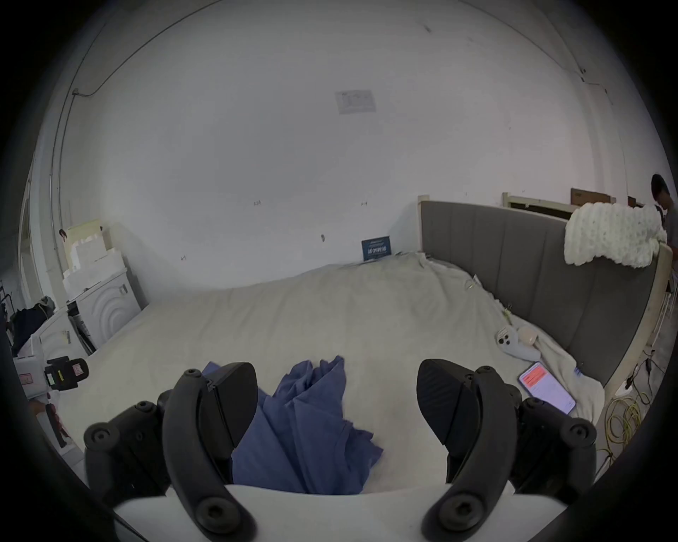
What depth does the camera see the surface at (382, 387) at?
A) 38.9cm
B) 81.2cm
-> A) 38.9cm
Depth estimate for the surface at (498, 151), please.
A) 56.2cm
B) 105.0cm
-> B) 105.0cm
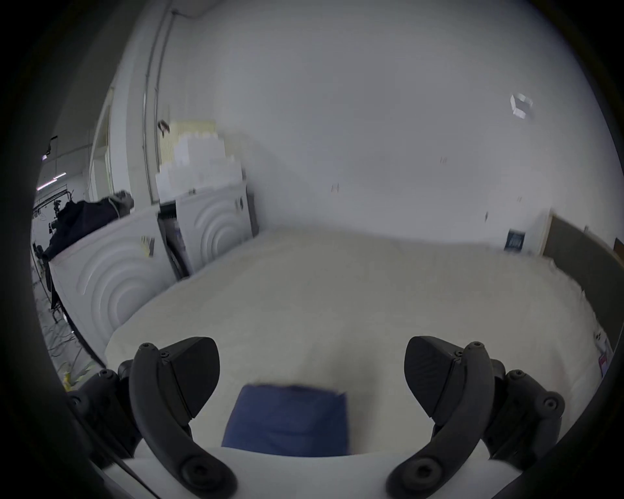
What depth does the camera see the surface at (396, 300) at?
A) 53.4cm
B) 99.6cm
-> A) 53.4cm
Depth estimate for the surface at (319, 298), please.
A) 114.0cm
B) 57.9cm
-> B) 57.9cm
